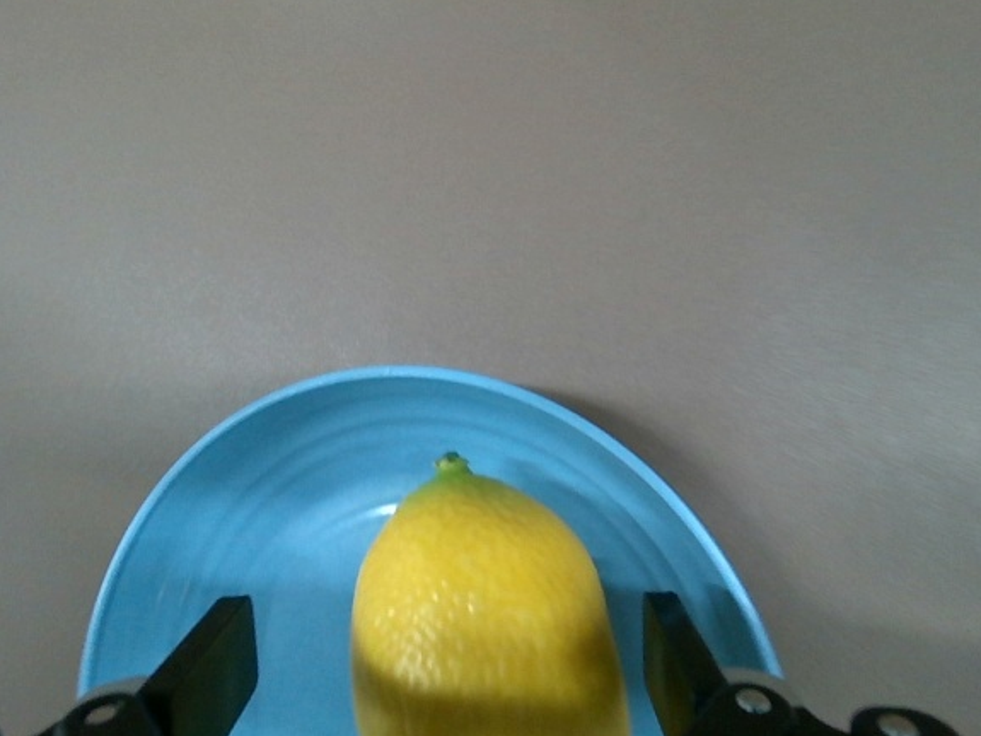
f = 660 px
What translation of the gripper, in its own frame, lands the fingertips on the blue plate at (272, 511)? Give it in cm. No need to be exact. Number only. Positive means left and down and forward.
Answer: (6, -1, 4)
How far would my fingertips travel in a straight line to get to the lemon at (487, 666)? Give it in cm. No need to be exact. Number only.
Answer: 4
